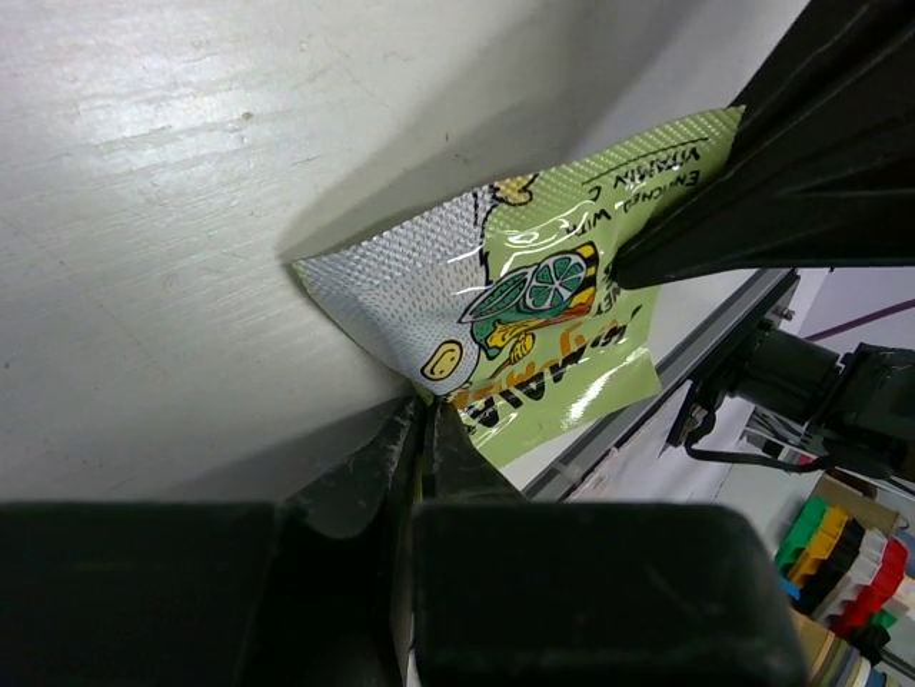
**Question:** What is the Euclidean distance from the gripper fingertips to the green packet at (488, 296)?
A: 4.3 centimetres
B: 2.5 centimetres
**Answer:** A

